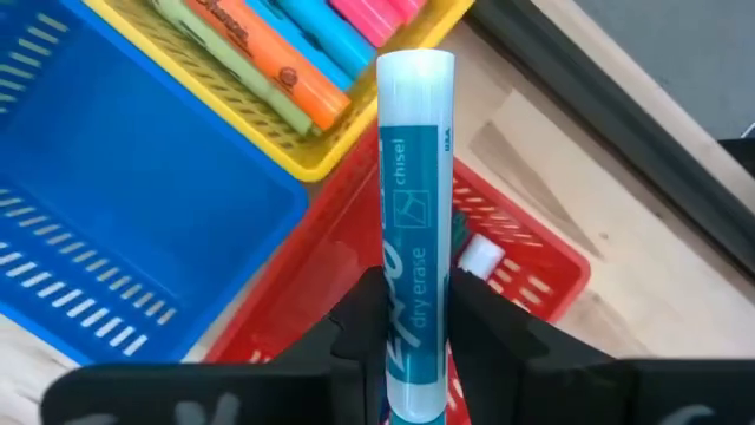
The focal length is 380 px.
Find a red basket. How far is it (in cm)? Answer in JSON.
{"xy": [332, 248], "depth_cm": 20.9}
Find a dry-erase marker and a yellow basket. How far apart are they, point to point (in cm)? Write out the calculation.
Dry-erase marker: pixel (248, 31), depth: about 15.9 cm
Yellow basket: pixel (308, 155), depth: about 16.0 cm
Gap across the image: about 5.8 cm
Depth gap = 16.0 - 15.9 = 0.1 cm
Total distance = sqrt(gap across the image^2 + depth gap^2) = sqrt(5.8^2 + 0.1^2) = 5.8 cm
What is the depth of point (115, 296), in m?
0.183
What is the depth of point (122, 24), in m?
0.134
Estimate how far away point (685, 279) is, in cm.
22.9
